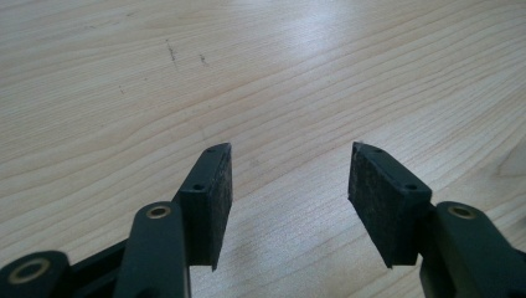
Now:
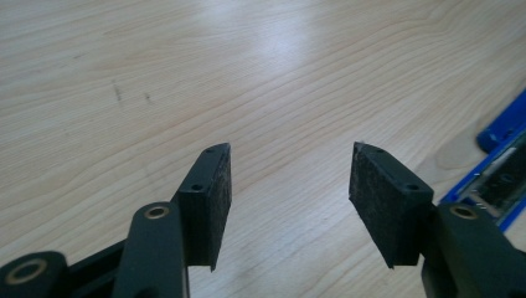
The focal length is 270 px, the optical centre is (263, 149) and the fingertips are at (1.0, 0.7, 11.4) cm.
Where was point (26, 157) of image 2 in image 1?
[84, 111]
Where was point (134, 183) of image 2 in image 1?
[191, 145]
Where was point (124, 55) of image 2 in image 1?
[177, 14]
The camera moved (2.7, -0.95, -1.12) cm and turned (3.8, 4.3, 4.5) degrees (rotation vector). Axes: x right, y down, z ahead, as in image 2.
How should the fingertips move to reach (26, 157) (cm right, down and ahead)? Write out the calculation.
Same point in image 1: (84, 111)
Lens distortion: small
Without the rotation = (84, 111) rotated by (-3.8, -4.3, -4.5) degrees = (52, 143)
Parallax in x = 52 - 26 = 26 px
Pixels from centre = 52 - 263 = -211 px
Depth = (focal length · move right - pixels from centre · move ahead) / parallax = (270 · 2.7 - (-211) · (-1.12)) / 26 = (729 - 236.32) / 26 = 492.68 / 26 = 18.9 cm
Right of the camera = (x - centre x) · depth / focal length = (26 - 263) · 18.9 / 270 = -16.6 cm
Down from the camera = (y - centre y) · depth / focal length = (157 - 149) · 18.9 / 270 = 0.6 cm
From the fingertips = (right, down, depth) - fingertips = (-16.6, 0.6, 18.9) - (1.0, 0.7, 11.4) = (-17.6, -0.1, 7.5) cm
Between the fingers? no
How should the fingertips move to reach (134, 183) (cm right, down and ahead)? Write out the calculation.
Same point in image 1: (191, 145)
Lens distortion: small
Without the rotation = (191, 145) rotated by (-3.8, -4.3, -4.5) degrees = (169, 170)
Parallax in x = 169 - 134 = 35 px
Pixels from centre = 169 - 263 = -94 px
Depth = (focal length · move right - pixels from centre · move ahead) / parallax = (270 · 2.7 - (-94) · (-1.12)) / 35 = (729 - 105.28) / 35 = 623.72 / 35 = 17.8 cm
Right of the camera = (x - centre x) · depth / focal length = (134 - 263) · 17.8 / 270 = -8.5 cm
Down from the camera = (y - centre y) · depth / focal length = (183 - 149) · 17.8 / 270 = 2.2 cm
From the fingertips = (right, down, depth) - fingertips = (-8.5, 2.2, 17.8) - (1.0, 0.7, 11.4) = (-9.5, 1.5, 6.4) cm
Between the fingers? no
